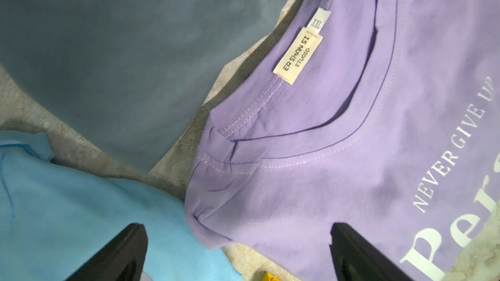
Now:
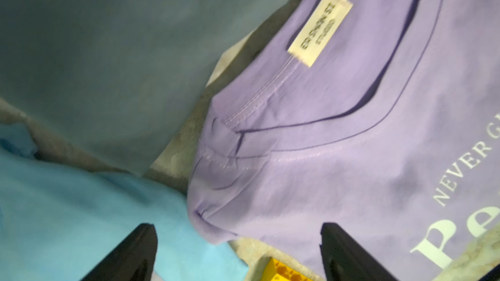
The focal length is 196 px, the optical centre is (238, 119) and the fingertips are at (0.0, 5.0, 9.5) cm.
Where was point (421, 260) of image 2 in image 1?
[413, 271]
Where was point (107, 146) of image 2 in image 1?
[119, 147]
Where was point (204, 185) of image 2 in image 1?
[200, 187]
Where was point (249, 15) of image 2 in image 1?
[241, 40]
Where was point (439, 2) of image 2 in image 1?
[393, 36]
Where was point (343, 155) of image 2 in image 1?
[326, 163]
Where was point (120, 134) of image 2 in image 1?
[131, 137]
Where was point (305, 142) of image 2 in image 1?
[291, 150]
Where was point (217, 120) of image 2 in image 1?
[214, 129]
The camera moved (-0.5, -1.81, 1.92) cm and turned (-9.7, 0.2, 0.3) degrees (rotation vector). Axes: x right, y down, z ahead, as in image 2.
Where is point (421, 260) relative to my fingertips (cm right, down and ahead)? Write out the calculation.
In image 1: (413, 271)
Lens distortion: small
Corrected for the turn = (413, 271) rotated by (9.7, -0.2, -0.3) degrees = (394, 223)
Shift in y = 223 − 260 = -37 px
Pixels from centre = 223 − 119 = 104 px
Depth = (focal length × move down − pixels from centre × move ahead) / shift = (196 × (-1.81) − 104 × 1.92) / (-37) = (-354.76 − 199.68) / (-37) = -554.44 / (-37) = 15.0 cm
Right of the camera ≈ 14.1 cm
Down from the camera ≈ 10.1 cm
From the fingertips = (right, down, depth) − fingertips = (14.1, 10.1, 15.0) − (0.0, 5.0, 9.5) = (14.1, 5.1, 5.5) cm
Is that point where the fingertips would close? no
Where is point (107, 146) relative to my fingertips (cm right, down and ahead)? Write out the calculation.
In image 1: (119, 147)
Lens distortion: small
Corrected for the turn = (119, 147) rotated by (9.7, -0.2, -0.3) degrees = (119, 114)
Shift in y = 114 − 146 = -32 px
Pixels from centre = 114 − 119 = -5 px
Depth = (focal length × move down − pixels from centre × move ahead) / shift = (196 × (-1.81) − (-5) × 1.92) / (-32) = (-354.76 − (-9.6)) / (-32) = -345.16 / (-32) = 10.8 cm
Right of the camera = (x − centre x) × depth / focal length = (107 − 238) × 10.8 / 196 = -7.2 cm
Down from the camera = (y − centre y) × depth / focal length = (146 − 119) × 10.8 / 196 = 1.5 cm
From the fingertips = (right, down, depth) − fingertips = (-7.2, 1.5, 10.8) − (0.0, 5.0, 9.5) = (-7.2, -3.5, 1.3) cm
Is that point where the fingertips would close? no
